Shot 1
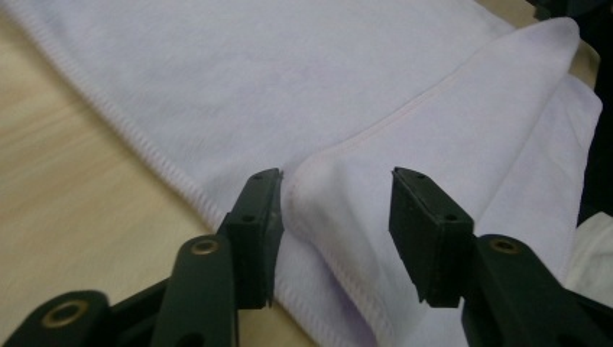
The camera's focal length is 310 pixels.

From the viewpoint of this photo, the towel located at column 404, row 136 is eighteen centimetres away.
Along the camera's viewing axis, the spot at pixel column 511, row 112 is twenty-two centimetres out.
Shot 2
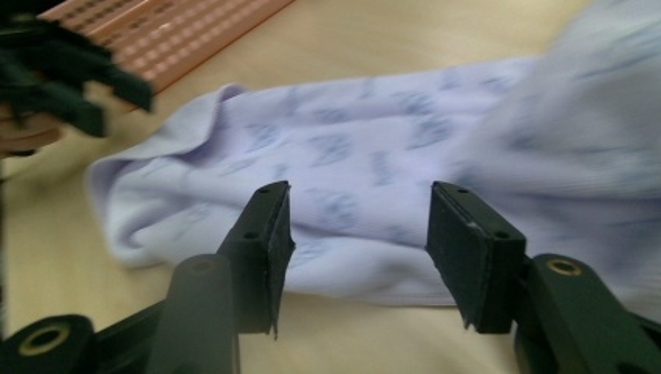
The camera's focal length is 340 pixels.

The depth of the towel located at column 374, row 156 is twenty-one centimetres.
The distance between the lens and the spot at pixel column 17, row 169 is thirty-seven centimetres.
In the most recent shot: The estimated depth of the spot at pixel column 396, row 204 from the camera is eighteen centimetres.
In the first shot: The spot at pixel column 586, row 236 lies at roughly twenty-eight centimetres from the camera.
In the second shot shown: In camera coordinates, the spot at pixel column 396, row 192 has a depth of nineteen centimetres.
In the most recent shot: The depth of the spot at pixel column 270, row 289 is eight centimetres.
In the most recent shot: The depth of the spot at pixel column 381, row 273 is sixteen centimetres.
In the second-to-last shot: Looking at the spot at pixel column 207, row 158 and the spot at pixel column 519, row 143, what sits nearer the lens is the spot at pixel column 207, row 158.
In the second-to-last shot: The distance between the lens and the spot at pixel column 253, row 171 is fourteen centimetres.
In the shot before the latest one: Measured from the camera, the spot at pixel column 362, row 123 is eighteen centimetres away.
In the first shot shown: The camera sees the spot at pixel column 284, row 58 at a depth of nineteen centimetres.
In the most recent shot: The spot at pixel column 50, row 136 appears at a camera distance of twenty-eight centimetres.
